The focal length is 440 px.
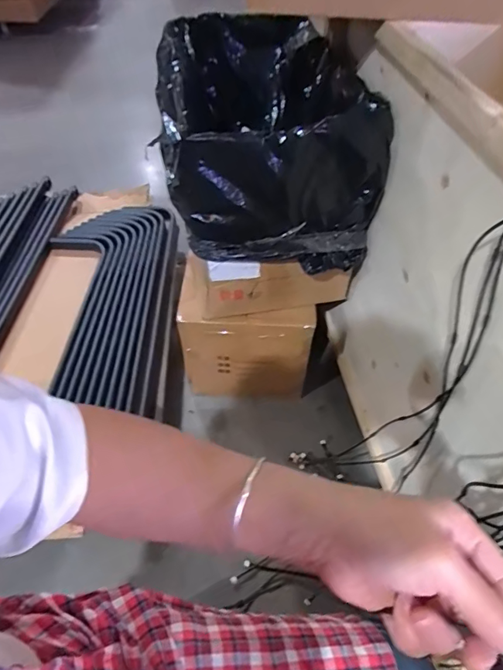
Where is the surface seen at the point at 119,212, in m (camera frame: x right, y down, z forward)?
(-0.446, -0.412, 1.480)

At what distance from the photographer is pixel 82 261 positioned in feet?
4.70

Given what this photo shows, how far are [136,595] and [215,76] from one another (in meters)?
1.09

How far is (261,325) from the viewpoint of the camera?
99.5cm

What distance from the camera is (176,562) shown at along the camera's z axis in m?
0.94

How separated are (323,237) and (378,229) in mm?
122

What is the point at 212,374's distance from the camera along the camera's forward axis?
114.0cm

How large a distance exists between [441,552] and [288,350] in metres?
0.84

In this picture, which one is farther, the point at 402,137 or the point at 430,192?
the point at 402,137

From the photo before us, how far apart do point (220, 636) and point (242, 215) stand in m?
0.62

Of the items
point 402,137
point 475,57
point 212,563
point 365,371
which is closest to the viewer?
point 402,137

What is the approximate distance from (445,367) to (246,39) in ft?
2.83

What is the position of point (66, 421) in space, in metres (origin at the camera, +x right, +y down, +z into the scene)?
(-0.112, 0.052, 0.264)

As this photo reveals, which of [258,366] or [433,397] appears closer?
[433,397]

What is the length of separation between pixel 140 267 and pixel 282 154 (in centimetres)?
84.7

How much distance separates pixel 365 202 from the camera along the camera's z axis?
0.80 m

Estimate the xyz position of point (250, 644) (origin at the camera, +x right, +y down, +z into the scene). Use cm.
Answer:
(-0.1, 27.3, 38.4)

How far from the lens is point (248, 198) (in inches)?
29.60

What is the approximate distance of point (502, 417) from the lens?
0.56m

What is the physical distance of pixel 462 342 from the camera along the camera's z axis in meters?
0.60

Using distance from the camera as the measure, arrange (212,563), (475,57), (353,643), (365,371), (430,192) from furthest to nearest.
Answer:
(475,57)
(365,371)
(212,563)
(430,192)
(353,643)

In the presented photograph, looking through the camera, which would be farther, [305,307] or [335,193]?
[305,307]

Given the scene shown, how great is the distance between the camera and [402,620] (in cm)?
22.5
